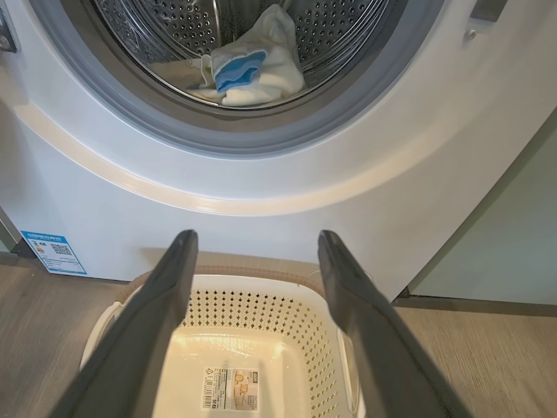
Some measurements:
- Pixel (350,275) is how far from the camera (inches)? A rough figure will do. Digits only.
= 3
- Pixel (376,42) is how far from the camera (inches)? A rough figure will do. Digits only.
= 11
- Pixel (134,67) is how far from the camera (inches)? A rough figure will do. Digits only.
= 13
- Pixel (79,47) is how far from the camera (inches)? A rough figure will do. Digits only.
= 10
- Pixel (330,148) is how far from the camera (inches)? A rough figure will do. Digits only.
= 13
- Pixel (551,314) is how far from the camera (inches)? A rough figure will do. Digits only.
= 25
